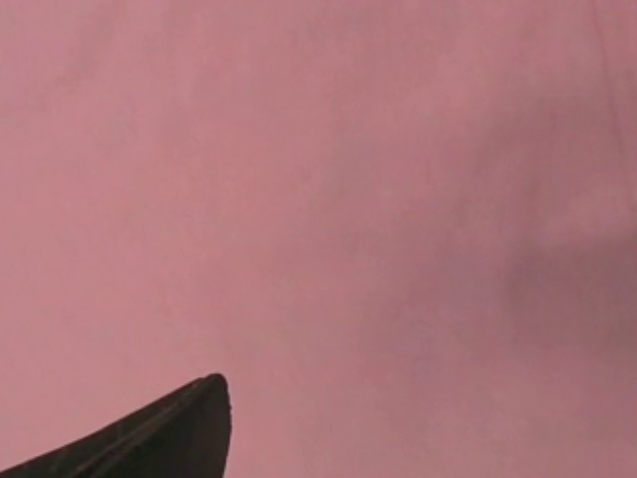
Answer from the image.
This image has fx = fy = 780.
From the viewpoint of this photo, the surface at <95, 40> is 25 cm away.
The distance of the surface at <529, 341> from the surface at <315, 69> is about 10 cm.
The depth of the surface at <529, 341> is 22 cm.
The vector from the surface at <93, 406> to the surface at <95, 40> has a length of 12 cm.
Subtracting the depth of the surface at <394, 160> from that of the surface at <93, 406> gives 6 cm.
The distance from the camera to the surface at <258, 71> comes out to 23 cm.
In camera coordinates, the surface at <236, 337> has a depth of 26 cm.
